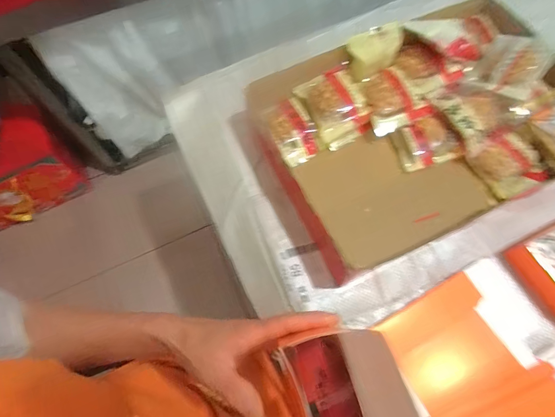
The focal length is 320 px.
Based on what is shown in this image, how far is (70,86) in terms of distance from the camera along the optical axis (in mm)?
929

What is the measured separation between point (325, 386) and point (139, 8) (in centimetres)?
97.8

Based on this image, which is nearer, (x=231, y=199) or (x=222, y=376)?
(x=222, y=376)

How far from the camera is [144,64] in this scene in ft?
3.22

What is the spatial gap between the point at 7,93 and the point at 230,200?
1190 mm

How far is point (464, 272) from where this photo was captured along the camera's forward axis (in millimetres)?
429

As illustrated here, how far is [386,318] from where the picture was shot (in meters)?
0.42

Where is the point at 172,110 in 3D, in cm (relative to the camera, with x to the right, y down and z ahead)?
(-19.3, -18.1, 58.5)

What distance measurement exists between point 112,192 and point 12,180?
0.31 meters

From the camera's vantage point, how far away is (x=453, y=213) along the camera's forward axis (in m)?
0.48

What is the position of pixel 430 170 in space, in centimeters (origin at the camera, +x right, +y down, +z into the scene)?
(24.3, -6.0, 50.5)

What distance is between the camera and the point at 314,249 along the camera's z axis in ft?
1.54

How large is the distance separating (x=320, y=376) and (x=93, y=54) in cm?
101.0

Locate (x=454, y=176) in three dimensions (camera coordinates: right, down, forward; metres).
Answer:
(0.277, -0.050, 0.498)

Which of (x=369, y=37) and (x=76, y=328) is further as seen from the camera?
(x=369, y=37)

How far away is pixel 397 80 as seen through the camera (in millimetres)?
515

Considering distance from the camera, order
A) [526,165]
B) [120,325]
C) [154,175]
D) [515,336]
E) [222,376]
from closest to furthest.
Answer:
1. [222,376]
2. [120,325]
3. [515,336]
4. [526,165]
5. [154,175]

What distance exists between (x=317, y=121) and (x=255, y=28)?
2.304 feet

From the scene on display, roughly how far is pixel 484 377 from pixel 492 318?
0.240ft

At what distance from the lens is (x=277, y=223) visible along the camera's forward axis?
0.48 meters

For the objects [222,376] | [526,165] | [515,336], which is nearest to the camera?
[222,376]

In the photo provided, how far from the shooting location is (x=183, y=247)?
119.2cm

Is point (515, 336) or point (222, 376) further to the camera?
point (515, 336)
